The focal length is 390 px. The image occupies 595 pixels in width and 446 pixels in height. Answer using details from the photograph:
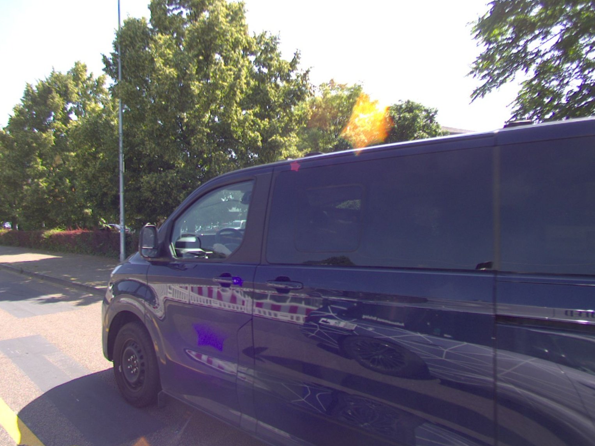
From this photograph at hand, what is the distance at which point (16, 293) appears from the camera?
8.53 meters

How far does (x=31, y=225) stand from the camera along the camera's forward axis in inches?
985

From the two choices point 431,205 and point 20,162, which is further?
point 20,162

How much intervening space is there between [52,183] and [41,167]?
3.87 feet

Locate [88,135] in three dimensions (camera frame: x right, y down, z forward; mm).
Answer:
(-8270, -3387, 14714)

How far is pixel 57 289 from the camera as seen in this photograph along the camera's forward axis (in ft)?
29.8

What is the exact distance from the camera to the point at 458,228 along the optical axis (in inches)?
74.5

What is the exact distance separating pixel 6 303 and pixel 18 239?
18.3 metres

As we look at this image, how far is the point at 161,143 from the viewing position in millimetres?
11967

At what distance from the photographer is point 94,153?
1501 cm

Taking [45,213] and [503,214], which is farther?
[45,213]

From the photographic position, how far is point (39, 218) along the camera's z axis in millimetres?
21625

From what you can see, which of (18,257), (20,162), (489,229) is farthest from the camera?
(20,162)

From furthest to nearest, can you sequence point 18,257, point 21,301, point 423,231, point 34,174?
1. point 34,174
2. point 18,257
3. point 21,301
4. point 423,231

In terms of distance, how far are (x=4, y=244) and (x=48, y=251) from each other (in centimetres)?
844

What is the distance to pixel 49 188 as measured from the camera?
19.6 meters

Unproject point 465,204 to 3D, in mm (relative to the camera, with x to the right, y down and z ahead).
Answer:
(668, -73, 1627)

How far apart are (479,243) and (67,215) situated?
2317 cm

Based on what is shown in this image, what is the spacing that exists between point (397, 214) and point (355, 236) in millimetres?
236

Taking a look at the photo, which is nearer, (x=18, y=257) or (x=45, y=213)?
(x=18, y=257)

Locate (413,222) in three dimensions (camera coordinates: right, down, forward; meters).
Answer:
(0.53, 0.00, 1.84)

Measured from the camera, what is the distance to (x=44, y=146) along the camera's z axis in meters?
20.6

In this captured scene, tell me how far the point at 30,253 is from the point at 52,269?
832 cm
